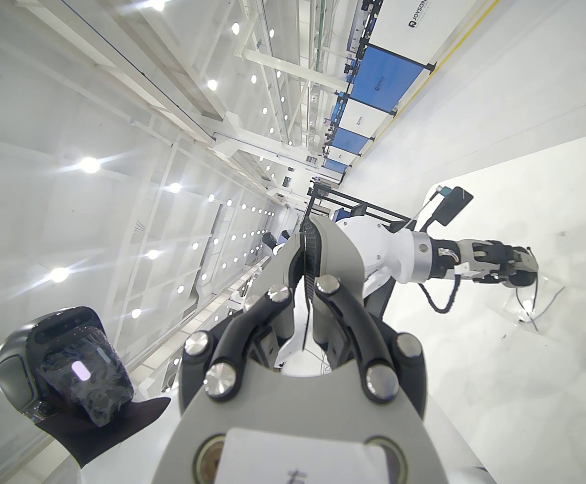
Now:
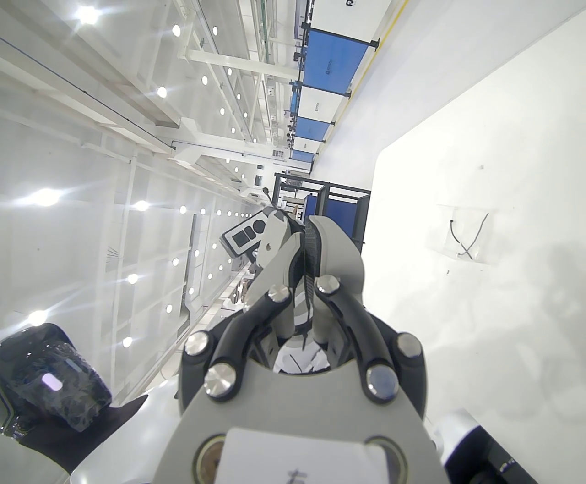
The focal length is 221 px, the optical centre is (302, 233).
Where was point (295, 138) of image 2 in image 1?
[331, 147]
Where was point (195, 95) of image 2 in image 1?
[242, 91]
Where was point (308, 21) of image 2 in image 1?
[367, 36]
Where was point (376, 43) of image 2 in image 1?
[432, 66]
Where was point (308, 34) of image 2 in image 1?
[364, 49]
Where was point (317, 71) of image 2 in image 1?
[367, 86]
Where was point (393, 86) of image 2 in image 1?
[444, 112]
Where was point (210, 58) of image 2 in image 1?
[263, 59]
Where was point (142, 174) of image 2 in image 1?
[180, 159]
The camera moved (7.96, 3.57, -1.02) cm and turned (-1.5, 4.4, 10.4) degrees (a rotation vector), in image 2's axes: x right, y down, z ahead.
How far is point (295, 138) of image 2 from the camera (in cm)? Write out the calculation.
Match in image 1: (331, 147)
Lens distortion: small
Without the rotation = (331, 147) rotated by (1.5, -4.4, -10.4) degrees = (298, 138)
Shift in x = 298 - 295 = 3 px, too small to triangulate
Depth ≈ 590.5 cm
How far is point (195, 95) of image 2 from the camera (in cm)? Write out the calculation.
Match in image 1: (242, 91)
Lens distortion: too large to triangulate
Depth ≈ 471.1 cm
